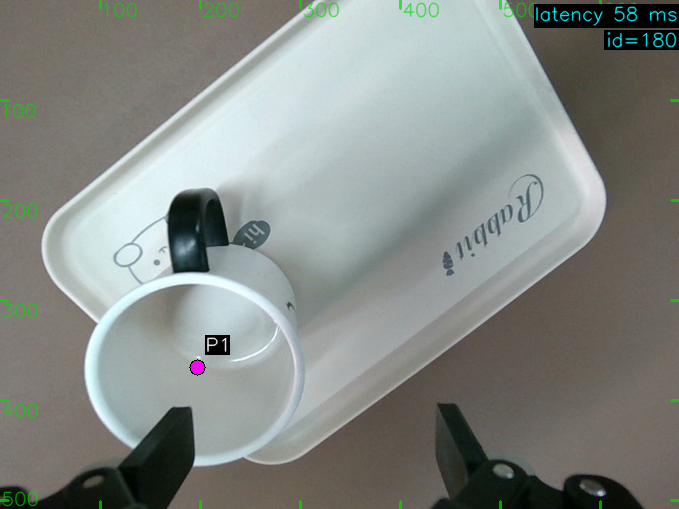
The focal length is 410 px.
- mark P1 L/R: Left
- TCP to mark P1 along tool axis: 97 millimetres
